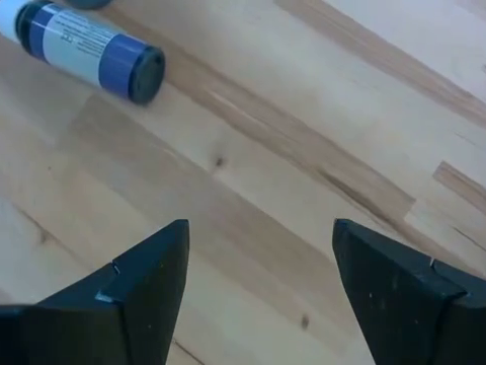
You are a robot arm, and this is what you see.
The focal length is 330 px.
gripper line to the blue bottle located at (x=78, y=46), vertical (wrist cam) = up 6.3 centimetres
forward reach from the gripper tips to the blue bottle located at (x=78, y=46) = 9.8 centimetres
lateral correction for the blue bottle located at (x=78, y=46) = left
